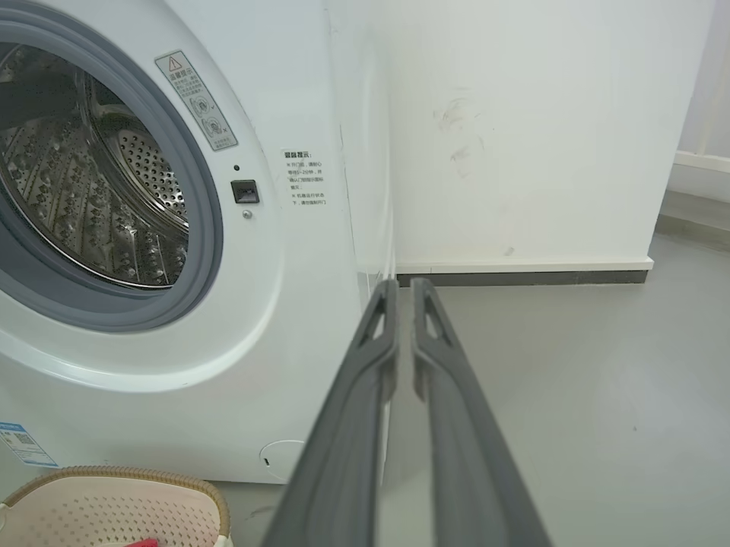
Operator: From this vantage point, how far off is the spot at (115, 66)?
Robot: 12.7 inches
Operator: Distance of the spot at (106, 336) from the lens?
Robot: 19.5 inches
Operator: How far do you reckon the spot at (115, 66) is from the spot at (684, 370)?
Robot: 39.8 inches
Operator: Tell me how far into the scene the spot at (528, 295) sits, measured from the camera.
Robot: 38.8 inches
